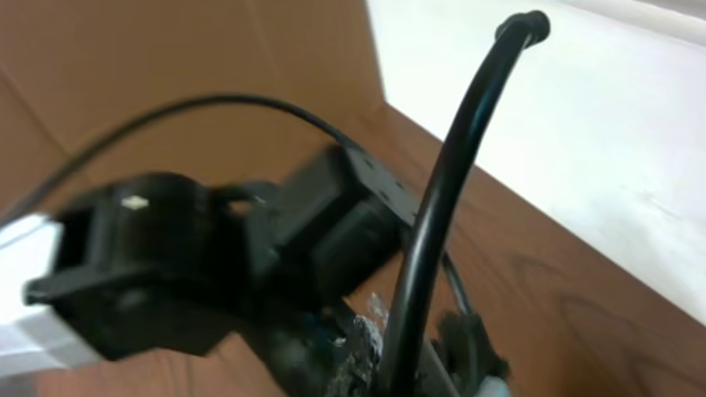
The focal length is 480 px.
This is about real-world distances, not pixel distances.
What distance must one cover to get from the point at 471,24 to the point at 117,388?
75.8 cm

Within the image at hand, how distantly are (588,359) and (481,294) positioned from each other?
6.47 inches

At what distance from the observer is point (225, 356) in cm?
72.3

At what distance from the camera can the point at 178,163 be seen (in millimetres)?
940

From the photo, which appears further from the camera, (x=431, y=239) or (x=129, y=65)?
(x=129, y=65)

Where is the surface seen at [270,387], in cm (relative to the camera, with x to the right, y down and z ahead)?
(-11.4, 26.1, 67.0)

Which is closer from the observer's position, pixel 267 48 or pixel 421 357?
pixel 421 357

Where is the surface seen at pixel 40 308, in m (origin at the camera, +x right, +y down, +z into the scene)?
(-0.129, 0.046, 0.204)

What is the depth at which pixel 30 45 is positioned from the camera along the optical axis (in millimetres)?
725

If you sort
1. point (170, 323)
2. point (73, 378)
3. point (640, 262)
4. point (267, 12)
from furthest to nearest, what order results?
point (267, 12)
point (73, 378)
point (640, 262)
point (170, 323)

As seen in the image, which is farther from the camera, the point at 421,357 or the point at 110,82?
the point at 110,82

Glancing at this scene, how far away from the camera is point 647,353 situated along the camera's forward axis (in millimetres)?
581

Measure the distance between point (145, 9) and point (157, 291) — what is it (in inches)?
27.72

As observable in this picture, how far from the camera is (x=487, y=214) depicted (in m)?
0.81

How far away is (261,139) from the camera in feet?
3.31

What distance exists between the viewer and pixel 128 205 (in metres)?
0.24

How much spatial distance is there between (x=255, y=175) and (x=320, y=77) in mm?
245

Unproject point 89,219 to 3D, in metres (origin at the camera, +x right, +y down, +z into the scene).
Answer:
(-0.124, 0.010, 0.233)

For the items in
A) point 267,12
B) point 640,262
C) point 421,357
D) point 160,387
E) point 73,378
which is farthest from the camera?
point 267,12

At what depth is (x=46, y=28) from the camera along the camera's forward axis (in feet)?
2.37

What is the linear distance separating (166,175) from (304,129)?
2.640 ft

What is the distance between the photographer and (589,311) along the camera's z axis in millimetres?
639

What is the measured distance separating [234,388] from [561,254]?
51.9 cm
